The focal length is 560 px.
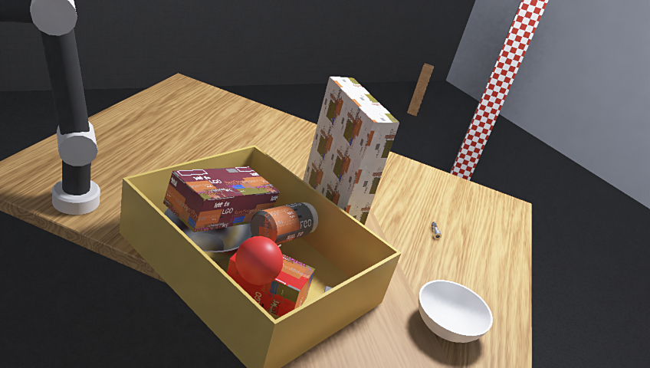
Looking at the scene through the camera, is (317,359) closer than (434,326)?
Yes

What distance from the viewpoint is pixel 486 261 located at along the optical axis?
1239 mm

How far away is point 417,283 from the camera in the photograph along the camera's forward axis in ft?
3.659

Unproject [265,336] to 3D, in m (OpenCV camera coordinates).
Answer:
(-0.084, 0.216, 0.793)

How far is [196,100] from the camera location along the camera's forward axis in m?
1.566

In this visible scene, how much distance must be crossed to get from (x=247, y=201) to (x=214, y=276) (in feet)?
0.625

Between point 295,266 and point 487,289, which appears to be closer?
point 295,266

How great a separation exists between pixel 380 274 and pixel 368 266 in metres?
0.075

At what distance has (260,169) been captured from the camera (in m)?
1.178

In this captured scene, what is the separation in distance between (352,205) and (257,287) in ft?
0.837

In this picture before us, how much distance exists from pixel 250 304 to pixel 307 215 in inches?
11.02

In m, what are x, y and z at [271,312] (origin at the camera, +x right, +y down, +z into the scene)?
(-0.090, 0.216, 0.947)

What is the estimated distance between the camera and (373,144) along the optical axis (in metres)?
1.012

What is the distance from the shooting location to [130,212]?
982 millimetres

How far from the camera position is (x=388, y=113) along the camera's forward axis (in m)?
1.029

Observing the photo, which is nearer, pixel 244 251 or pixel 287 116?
pixel 244 251

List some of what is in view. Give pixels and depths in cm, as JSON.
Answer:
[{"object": "box", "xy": [349, 147], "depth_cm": 105.8}, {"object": "bowl", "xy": [454, 311], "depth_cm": 105.7}, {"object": "jar", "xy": [284, 222], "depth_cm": 99.4}]

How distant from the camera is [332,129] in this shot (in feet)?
3.666
